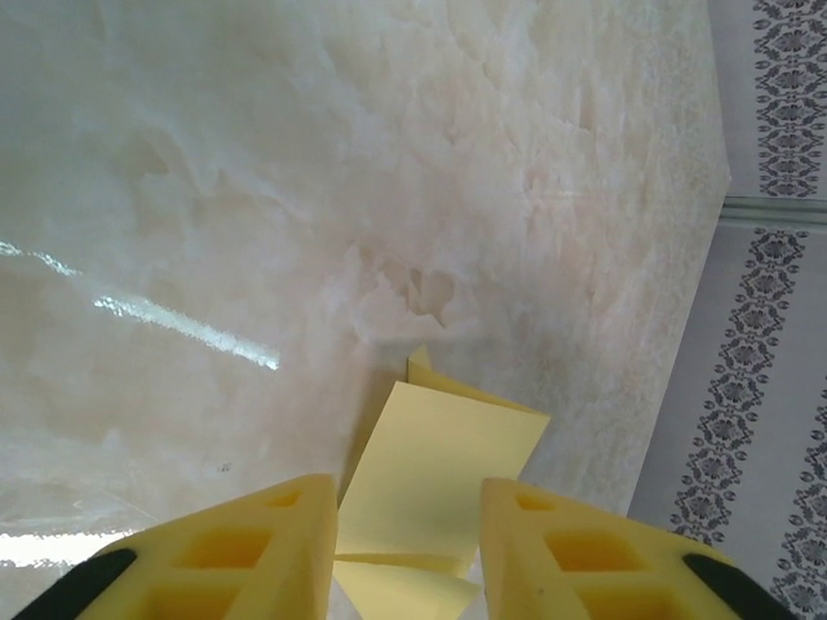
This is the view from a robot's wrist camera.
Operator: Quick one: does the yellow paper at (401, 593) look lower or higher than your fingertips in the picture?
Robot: The yellow paper at (401, 593) is lower in the picture.
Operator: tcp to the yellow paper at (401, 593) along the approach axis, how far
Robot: That'd be 101 mm.
